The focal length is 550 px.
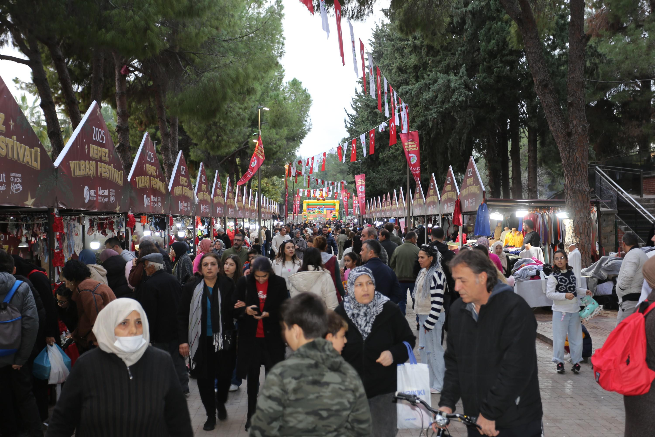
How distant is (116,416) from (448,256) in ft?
17.4

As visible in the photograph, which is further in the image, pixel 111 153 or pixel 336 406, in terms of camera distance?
pixel 111 153

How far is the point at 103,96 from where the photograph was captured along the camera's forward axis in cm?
1817

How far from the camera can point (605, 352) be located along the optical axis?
11.1ft

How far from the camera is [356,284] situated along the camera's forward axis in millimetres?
3842

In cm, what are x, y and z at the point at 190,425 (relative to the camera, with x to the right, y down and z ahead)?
(-69, 105, 278)

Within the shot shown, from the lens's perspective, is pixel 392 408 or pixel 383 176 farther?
pixel 383 176

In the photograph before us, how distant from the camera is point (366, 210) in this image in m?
47.8

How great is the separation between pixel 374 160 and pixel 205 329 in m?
38.7

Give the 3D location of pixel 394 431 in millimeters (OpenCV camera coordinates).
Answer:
(474, 1511, 3891)

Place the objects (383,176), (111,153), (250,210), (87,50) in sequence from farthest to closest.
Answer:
(383,176) > (250,210) > (87,50) > (111,153)

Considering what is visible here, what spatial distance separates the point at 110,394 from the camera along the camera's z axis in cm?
270

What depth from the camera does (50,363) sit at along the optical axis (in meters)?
5.16

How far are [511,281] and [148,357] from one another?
7354mm

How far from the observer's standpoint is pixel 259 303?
17.7 ft

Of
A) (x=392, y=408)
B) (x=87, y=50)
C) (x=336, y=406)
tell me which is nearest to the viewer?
(x=336, y=406)

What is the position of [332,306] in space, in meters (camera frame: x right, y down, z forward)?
(0.05, 0.94, 5.84)

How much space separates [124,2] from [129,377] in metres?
9.96

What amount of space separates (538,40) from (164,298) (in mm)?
10001

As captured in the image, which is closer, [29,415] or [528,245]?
[29,415]

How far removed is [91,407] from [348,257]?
538cm

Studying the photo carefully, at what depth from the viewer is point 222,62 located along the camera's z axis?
15.0m

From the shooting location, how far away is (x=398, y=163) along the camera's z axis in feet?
127
